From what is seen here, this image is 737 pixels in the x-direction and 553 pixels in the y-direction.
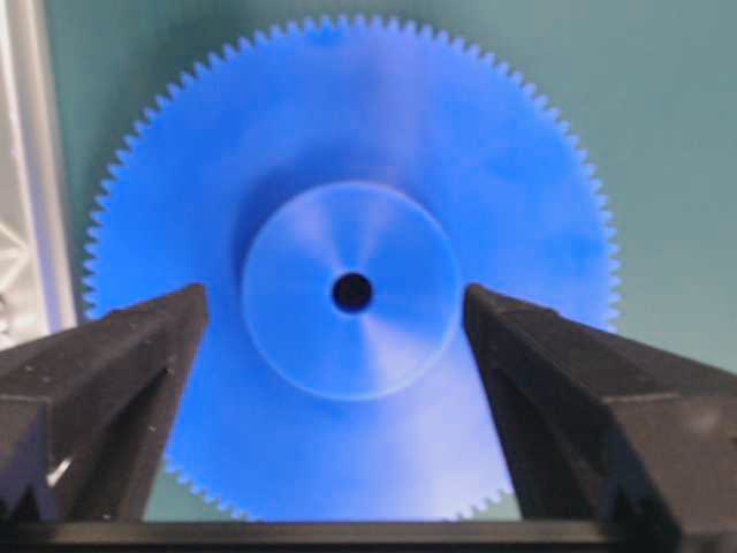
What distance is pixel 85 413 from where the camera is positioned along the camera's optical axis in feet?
0.354

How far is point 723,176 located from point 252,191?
5.49 inches

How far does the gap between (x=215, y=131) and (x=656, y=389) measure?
0.140m

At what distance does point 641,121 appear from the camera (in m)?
0.217

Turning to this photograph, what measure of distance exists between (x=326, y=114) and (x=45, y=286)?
3.61 inches

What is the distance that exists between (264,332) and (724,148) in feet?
0.481

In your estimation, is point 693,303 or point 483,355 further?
point 693,303

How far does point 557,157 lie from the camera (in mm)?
205

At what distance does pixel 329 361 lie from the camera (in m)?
0.195

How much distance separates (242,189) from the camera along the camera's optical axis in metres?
0.200

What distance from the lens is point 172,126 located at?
200 mm

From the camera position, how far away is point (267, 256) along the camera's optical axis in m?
0.194

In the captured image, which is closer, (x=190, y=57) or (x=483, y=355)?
(x=483, y=355)

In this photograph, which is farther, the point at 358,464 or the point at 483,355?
the point at 358,464

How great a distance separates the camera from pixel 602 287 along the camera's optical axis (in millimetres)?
207

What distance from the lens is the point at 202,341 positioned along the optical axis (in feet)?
0.655

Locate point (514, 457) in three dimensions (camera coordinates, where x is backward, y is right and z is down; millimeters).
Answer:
(-132, 29, 34)

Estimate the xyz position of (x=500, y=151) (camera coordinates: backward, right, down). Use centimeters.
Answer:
(-20.4, 4.0, -3.4)

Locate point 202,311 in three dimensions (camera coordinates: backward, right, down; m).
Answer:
(-0.165, -0.034, 0.009)

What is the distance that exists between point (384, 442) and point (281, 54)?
0.110 metres

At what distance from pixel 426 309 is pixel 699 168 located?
9.6 centimetres
